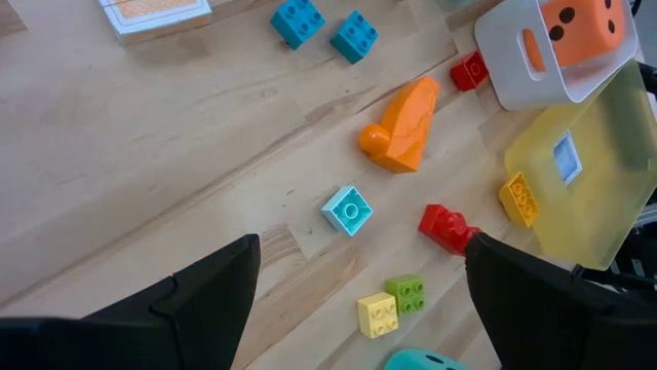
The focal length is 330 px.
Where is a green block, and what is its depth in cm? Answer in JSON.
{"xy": [404, 286], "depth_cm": 32.0}
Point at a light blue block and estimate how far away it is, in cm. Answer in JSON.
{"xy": [356, 35], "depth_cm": 30.1}
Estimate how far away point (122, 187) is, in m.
0.23
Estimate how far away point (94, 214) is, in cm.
22.5
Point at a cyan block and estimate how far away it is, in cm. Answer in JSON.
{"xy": [347, 211], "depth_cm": 29.8}
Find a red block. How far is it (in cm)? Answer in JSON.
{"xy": [443, 226], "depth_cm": 33.6}
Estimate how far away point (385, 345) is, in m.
0.33
